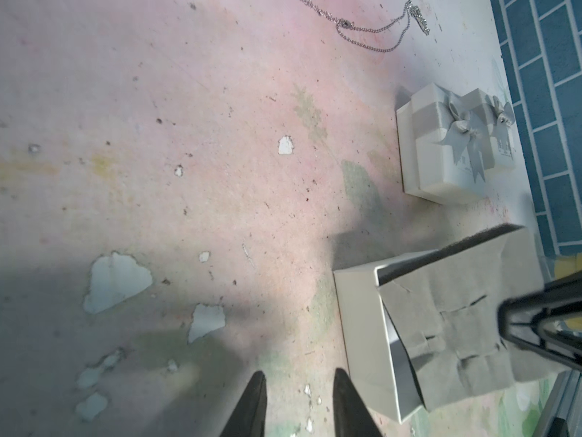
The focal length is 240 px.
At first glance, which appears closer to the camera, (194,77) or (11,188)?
(11,188)

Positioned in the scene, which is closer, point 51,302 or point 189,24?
point 51,302

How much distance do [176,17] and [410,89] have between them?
0.663 ft

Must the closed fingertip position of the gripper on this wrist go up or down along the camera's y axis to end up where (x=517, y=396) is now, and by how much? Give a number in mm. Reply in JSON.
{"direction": "down", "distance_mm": 136}

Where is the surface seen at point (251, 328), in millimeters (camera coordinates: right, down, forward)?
(-17, 46, 106)

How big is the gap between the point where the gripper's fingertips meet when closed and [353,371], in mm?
55

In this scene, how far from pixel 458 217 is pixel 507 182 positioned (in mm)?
200

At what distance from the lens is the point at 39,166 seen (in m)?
0.081

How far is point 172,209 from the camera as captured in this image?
0.326 feet

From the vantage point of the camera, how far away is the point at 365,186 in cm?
16.9

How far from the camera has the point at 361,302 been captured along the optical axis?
0.402 feet

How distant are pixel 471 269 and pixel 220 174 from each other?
0.117 m

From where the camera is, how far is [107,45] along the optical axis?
99mm

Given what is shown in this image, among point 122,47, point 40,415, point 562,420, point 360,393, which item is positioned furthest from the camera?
point 562,420

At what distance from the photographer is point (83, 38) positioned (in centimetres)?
9.5

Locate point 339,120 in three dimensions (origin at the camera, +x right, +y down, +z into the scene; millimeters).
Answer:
(32, -60, 167)

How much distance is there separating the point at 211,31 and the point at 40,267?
0.116 metres

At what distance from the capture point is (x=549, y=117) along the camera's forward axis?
0.460 metres

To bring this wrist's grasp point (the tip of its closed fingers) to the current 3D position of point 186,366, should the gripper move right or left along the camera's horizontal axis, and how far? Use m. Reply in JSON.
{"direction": "left", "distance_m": 0.043}

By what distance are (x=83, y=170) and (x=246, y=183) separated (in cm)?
5.9

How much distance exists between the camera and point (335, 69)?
175mm

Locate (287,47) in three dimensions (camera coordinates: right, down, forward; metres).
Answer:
(-0.002, -0.095, 0.152)

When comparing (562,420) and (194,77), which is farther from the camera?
(562,420)

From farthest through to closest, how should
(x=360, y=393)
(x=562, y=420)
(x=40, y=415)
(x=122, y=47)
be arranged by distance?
(x=562, y=420)
(x=360, y=393)
(x=122, y=47)
(x=40, y=415)

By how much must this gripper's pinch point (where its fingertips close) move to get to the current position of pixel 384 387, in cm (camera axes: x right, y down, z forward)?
(4.3, 2.2, 2.3)

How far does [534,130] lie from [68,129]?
69.3 cm

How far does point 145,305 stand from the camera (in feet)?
0.289
